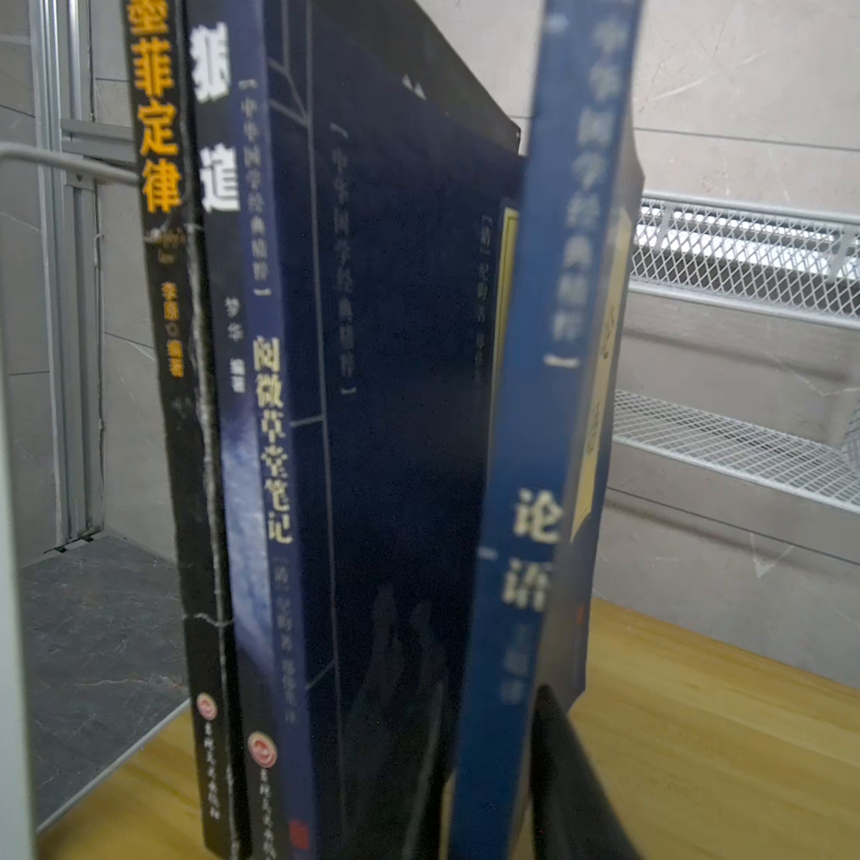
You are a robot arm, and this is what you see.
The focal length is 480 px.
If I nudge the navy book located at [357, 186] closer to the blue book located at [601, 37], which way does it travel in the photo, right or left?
right
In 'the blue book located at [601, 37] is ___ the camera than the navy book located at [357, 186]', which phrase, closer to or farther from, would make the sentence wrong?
farther from
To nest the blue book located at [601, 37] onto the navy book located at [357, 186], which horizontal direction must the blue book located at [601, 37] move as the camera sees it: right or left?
left
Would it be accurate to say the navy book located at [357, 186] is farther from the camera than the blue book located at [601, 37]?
yes
